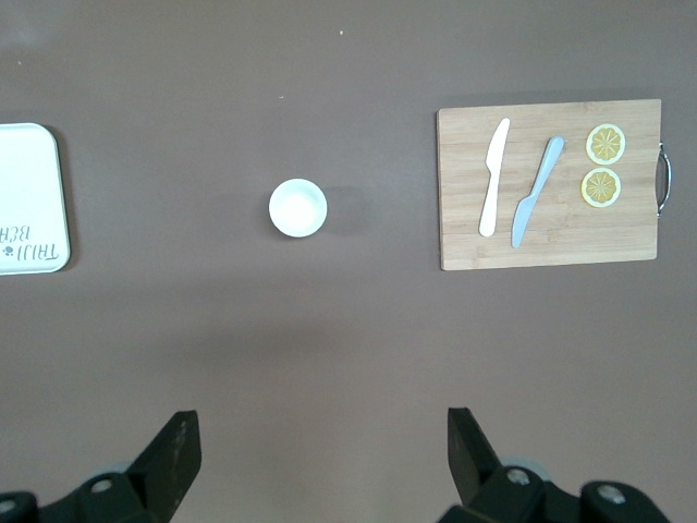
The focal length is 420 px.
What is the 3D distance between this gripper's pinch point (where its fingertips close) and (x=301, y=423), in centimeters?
54.9

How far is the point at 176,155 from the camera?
0.626 m

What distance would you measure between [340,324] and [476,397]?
9.76 inches

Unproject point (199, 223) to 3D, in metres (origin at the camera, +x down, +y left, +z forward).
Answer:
(-0.060, 0.229, 0.637)

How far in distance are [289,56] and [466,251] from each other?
0.389m

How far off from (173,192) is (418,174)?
0.369m

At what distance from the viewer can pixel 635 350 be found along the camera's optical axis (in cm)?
66.5

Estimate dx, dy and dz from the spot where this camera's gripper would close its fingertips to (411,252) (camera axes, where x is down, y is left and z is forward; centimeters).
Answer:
(-7.7, -10.2, 48.1)

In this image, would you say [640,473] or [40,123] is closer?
[40,123]

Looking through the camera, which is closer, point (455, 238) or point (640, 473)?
point (455, 238)

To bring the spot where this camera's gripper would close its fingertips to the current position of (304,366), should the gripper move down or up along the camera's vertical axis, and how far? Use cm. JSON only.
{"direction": "down", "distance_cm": 10.3}

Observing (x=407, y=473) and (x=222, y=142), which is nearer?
(x=222, y=142)

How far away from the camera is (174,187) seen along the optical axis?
631mm

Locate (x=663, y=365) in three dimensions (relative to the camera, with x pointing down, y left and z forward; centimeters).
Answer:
(16.4, -50.1, 66.8)

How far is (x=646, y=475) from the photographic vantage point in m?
0.688

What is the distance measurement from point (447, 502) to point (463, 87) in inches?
25.90

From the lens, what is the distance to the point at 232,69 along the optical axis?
2.014ft

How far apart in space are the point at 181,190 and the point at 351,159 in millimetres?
259

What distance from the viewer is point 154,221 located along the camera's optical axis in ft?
2.088

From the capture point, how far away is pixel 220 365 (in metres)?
0.661

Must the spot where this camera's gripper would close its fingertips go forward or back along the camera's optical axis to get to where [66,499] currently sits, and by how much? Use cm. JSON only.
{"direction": "back", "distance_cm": 6.2}

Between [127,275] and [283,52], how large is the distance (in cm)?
40.8

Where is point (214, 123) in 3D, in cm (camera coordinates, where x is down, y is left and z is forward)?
(-20.7, 20.3, 62.2)

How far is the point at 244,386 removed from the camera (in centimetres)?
66.5

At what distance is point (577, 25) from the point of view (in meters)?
0.612
